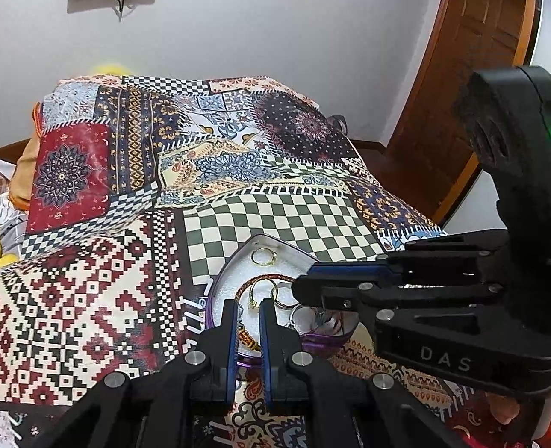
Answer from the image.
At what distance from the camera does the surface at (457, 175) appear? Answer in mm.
1497mm

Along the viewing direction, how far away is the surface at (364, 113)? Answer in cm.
184.7cm

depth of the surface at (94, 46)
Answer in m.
0.780m

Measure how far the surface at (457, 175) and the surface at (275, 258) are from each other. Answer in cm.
186.3cm

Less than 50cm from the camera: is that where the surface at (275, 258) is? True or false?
True

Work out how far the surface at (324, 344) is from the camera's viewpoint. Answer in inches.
5.9in

